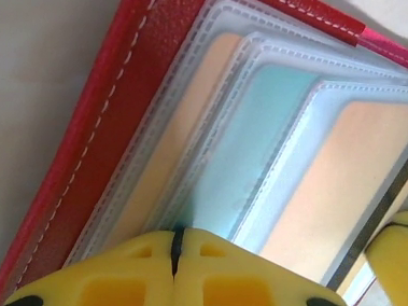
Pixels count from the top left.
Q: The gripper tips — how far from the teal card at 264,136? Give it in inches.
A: The gap is 1.3 in.
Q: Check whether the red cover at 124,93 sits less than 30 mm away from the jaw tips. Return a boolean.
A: false
